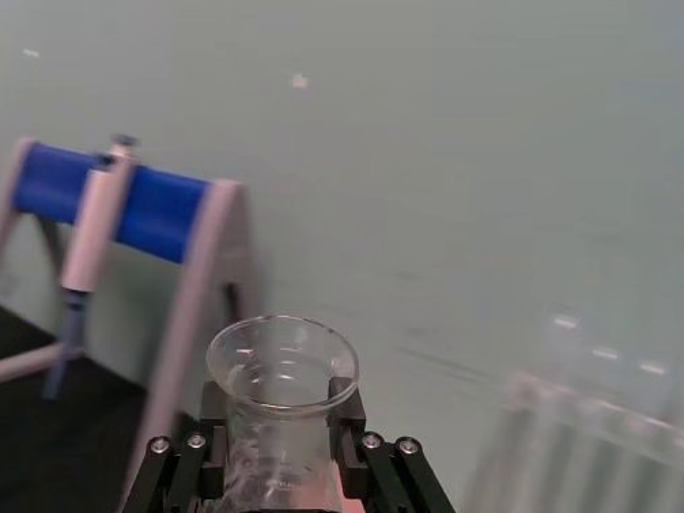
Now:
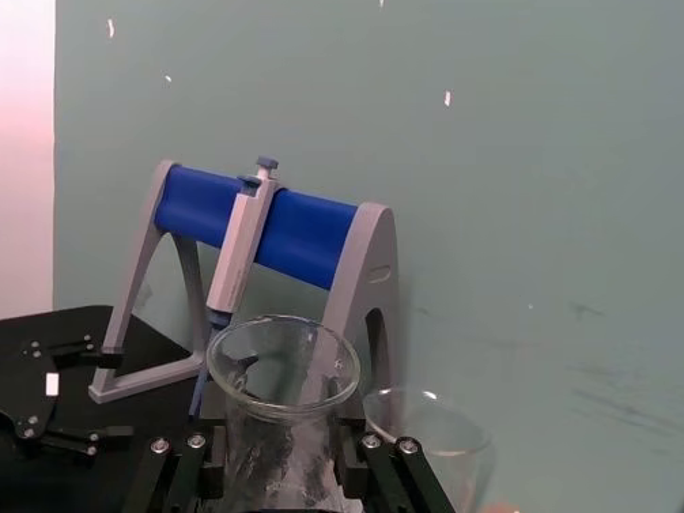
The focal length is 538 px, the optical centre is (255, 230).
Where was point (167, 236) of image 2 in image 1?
[30, 216]
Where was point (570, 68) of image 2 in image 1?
[404, 56]
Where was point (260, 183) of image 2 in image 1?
[116, 159]
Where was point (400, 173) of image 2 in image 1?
[259, 152]
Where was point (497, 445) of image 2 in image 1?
hidden
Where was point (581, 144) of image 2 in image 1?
[413, 127]
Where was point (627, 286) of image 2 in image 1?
[450, 255]
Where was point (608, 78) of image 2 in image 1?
[434, 67]
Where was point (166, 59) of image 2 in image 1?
[28, 30]
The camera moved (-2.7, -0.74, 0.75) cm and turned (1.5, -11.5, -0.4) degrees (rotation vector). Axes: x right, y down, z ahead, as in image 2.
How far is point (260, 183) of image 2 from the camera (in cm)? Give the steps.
In image 1: (116, 159)
Lens distortion: small
Without the rotation = (116, 159) rotated by (-1.5, 11.5, 0.4) degrees = (228, 175)
Shift in x = 228 - 260 = -32 px
Pixels from centre = 228 - 255 = -27 px
Depth = (focal length * move right - pixels from centre * move ahead) / shift = (538 * (-2.7) - (-27) * 0.75) / (-32) = (-1452.6 - (-20.25)) / (-32) = -1432.35 / (-32) = 44.8 cm
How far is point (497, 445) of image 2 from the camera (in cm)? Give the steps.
In image 1: hidden, so can't triangulate
Estimated depth ~ 43.4 cm
